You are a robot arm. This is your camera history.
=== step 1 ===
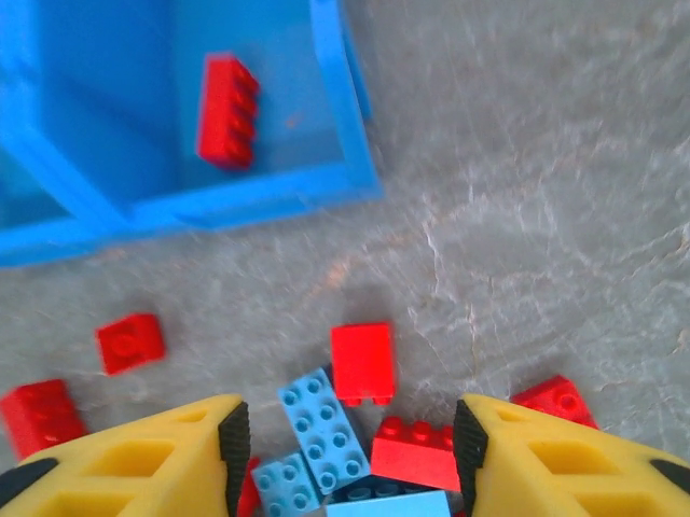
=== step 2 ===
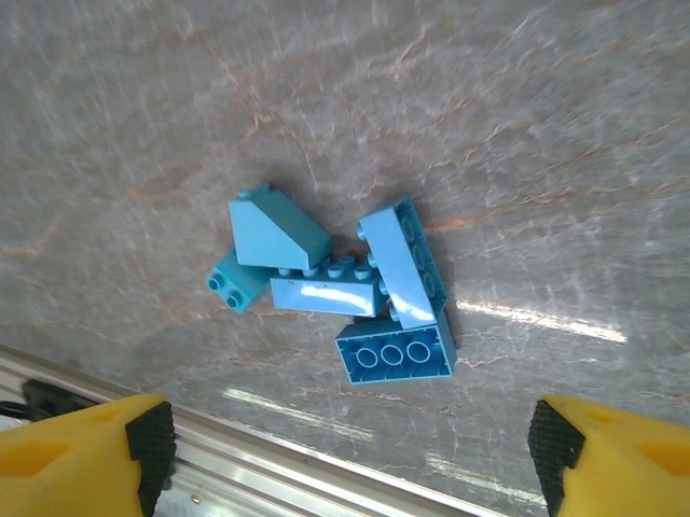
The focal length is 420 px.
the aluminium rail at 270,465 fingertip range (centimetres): 30.0
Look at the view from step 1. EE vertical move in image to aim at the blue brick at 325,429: down
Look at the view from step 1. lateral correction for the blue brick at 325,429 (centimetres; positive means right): -1.4
